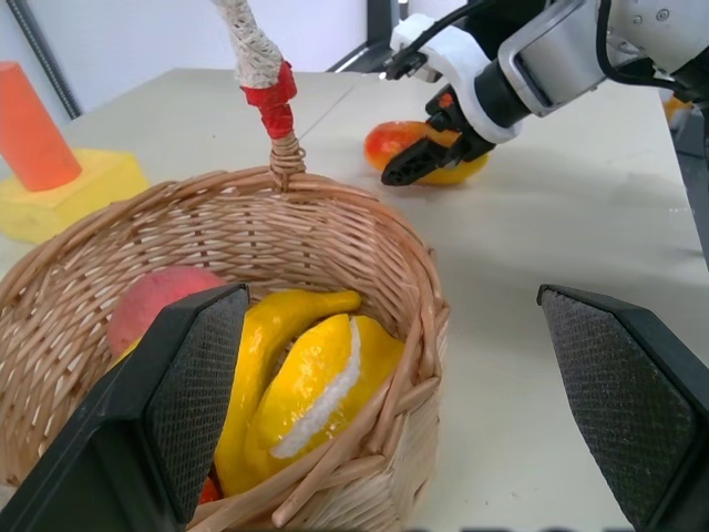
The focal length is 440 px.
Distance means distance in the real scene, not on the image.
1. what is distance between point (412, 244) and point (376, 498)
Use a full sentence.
distance from point (412, 244) to point (376, 498) is roughly 10 centimetres
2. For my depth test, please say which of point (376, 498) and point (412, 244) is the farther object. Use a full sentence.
Between point (376, 498) and point (412, 244), the more distant from the lens is point (412, 244).
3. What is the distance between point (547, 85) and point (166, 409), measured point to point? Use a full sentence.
Taking depth into account, point (547, 85) and point (166, 409) are 29 centimetres apart.
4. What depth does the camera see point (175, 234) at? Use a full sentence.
Point (175, 234) lies at roughly 25 centimetres from the camera.
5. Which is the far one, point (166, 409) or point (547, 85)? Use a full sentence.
In this photo, of point (166, 409) and point (547, 85), the more distant one is point (547, 85).
